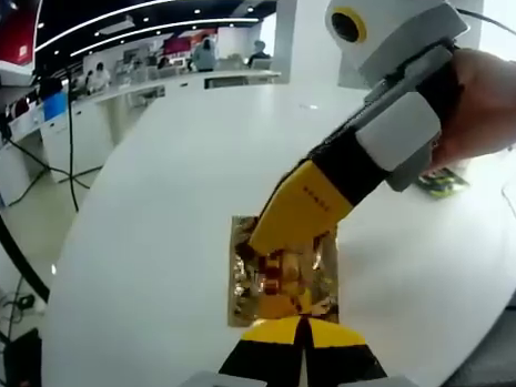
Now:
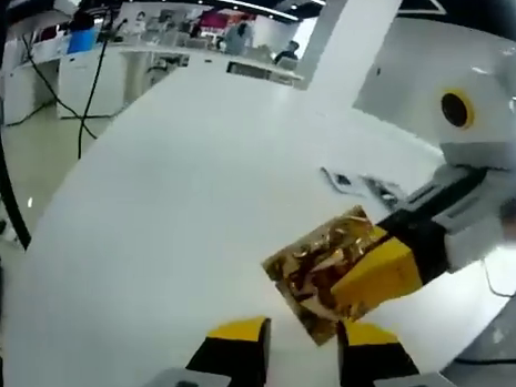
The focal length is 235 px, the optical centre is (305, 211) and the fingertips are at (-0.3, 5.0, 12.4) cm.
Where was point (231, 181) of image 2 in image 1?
[225, 190]
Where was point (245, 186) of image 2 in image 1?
[241, 192]
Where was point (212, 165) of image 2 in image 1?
[204, 181]
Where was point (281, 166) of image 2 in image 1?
[274, 162]
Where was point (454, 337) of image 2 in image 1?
[494, 288]
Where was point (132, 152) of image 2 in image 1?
[124, 192]
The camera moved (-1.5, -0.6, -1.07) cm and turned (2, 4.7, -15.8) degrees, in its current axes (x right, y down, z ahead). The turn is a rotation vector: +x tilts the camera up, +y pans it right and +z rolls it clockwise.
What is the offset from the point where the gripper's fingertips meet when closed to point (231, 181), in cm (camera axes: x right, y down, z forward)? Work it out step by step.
In image 1: (225, 190)
Lens distortion: small
With the camera's turn undone = (225, 190) rotated by (-2, -4.7, 15.8) degrees = (211, 173)
Parallax in x = 211 - 231 = -20 px
Pixels from centre = 211 - 305 = -94 px
Depth = (focal length * move right - pixels from centre * move ahead) / parallax = (235 * (-1.5) - (-94) * (-1.07)) / (-20) = (-352.5 - 100.58) / (-20) = -453.08 / (-20) = 22.7 cm
Right of the camera: about -7.4 cm
Down from the camera: about -3.0 cm
From the fingertips = (right, down, depth) - fingertips = (-7.4, -3.0, 22.7) - (-0.3, 5.0, 12.4) = (-7.1, -8.0, 10.3) cm
Would closing now pinch that exact spot? no
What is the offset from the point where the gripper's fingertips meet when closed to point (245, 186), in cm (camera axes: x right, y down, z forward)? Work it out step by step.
In image 1: (241, 192)
Lens distortion: small
With the camera's turn undone = (241, 192) rotated by (-2, -4.7, 15.8) degrees = (227, 180)
Parallax in x = 227 - 245 = -18 px
Pixels from centre = 227 - 305 = -78 px
Depth = (focal length * move right - pixels from centre * move ahead) / parallax = (235 * (-1.5) - (-78) * (-1.07)) / (-18) = (-352.5 - 83.46) / (-18) = -435.96 / (-18) = 24.2 cm
Right of the camera = (x - centre x) * depth / focal length = (245 - 305) * 24.2 / 235 = -6.2 cm
Down from the camera = (y - centre y) * depth / focal length = (186 - 211) * 24.2 / 235 = -2.6 cm
From the fingertips = (right, down, depth) - fingertips = (-6.2, -2.6, 24.2) - (-0.3, 5.0, 12.4) = (-5.9, -7.6, 11.8) cm
Would closing now pinch that exact spot? no
